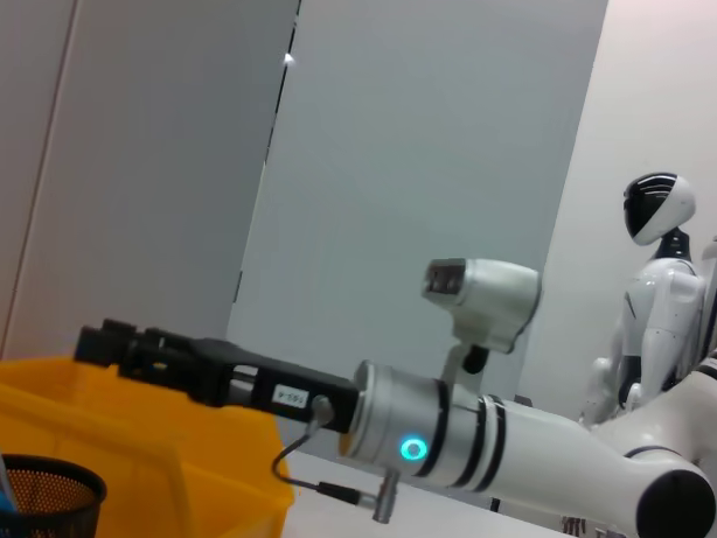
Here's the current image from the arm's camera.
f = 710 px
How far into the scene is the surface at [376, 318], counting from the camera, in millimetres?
955 mm
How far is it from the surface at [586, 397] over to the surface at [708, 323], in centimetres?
59.0 cm
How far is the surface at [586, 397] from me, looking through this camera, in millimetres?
2408 mm
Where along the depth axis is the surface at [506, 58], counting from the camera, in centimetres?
95.2 cm
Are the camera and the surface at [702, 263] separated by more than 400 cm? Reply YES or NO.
NO
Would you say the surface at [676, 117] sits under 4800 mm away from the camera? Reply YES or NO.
YES
